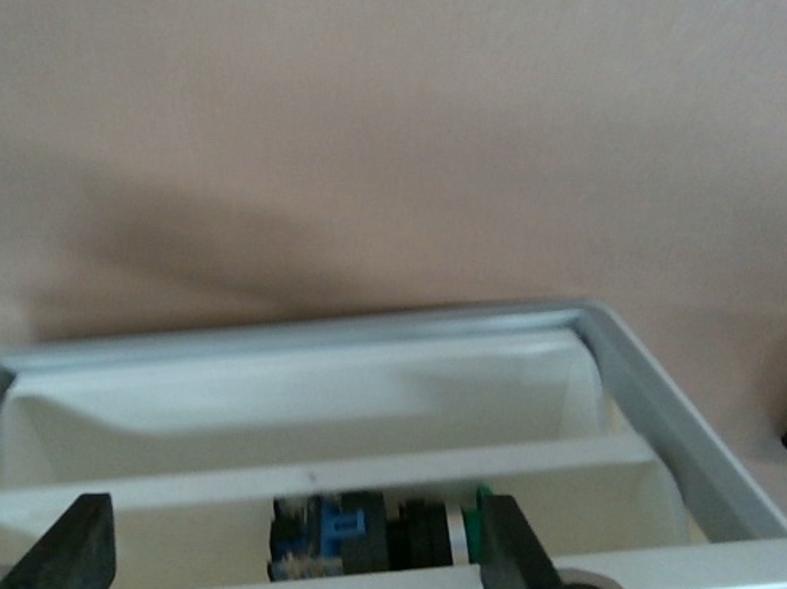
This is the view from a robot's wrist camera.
Is the green-ringed button located at 372,535 positioned less than 0.1 m from the arm's fingertips? Yes or no?
Yes.
